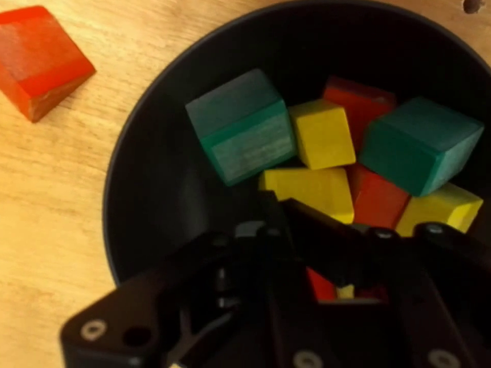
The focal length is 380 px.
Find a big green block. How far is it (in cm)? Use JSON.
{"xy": [421, 138], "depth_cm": 15.2}
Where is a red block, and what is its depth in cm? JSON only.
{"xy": [380, 200], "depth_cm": 17.7}
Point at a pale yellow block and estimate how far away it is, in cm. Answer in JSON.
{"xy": [448, 206], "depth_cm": 16.2}
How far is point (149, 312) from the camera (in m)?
0.089
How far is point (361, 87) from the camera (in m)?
0.174
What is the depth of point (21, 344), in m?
0.237
